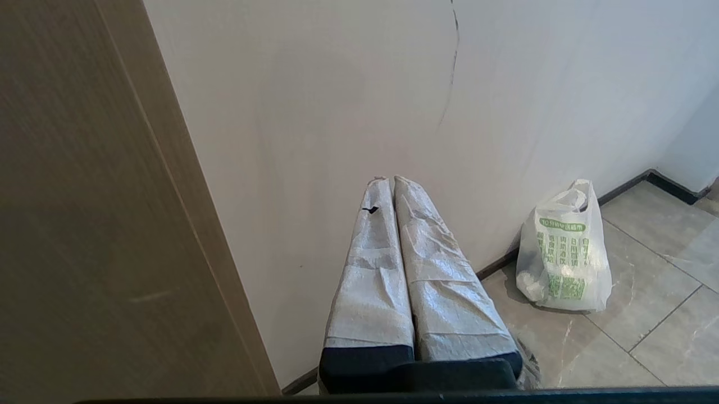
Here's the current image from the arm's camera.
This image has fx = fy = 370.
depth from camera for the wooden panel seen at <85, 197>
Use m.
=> ~0.173 metres
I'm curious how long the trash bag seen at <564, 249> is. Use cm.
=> ~31.9 centimetres
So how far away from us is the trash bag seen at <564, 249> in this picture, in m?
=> ~0.979 metres
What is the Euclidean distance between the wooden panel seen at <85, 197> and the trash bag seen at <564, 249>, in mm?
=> ~1060 millimetres
